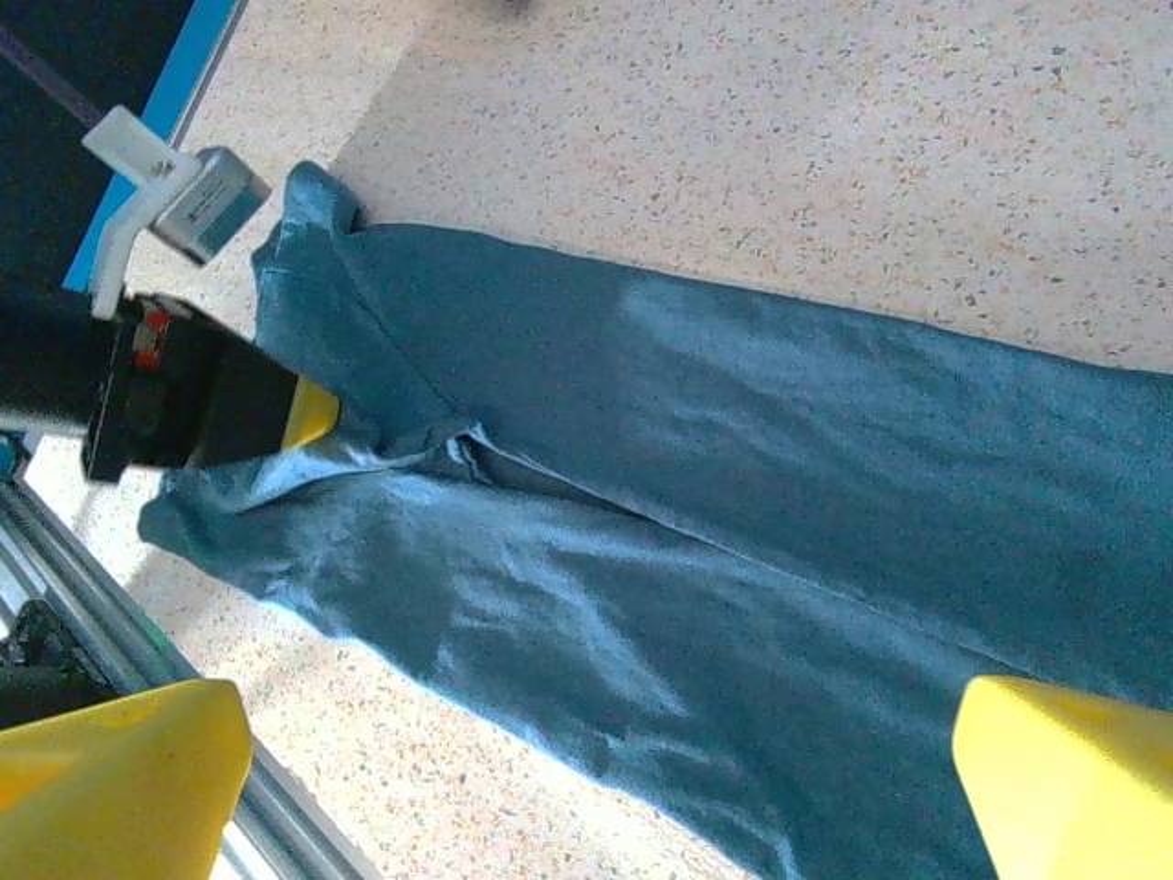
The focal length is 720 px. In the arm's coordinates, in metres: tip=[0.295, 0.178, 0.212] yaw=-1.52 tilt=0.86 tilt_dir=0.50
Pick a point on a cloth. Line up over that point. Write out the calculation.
Cloth: at (734, 514)
Where the gripper would land: (844, 676)
Gap right in the image ≈ -0.037 m
Gap up in the image ≈ 0.064 m
Image right, in the arm's axes = (cos(yaw), sin(yaw)) = (cos(-1.52), sin(-1.52)) = (0.051, -0.999)
Image up, in the arm's axes = (-sin(yaw), cos(yaw)) = (0.999, 0.051)
Move = gap right × image right + gap up × image up = -0.037 × (0.051, -0.999) + 0.064 × (0.999, 0.051) = (0.062, 0.040) m
Goal = tip + move = (0.295, 0.178) + (0.062, 0.040) = (0.357, 0.218) m
Length of the move = √(0.062² + 0.040²) = 0.074 m
Lined up already (within 0.02 m)? 0.074 ≥ 0.02, so no
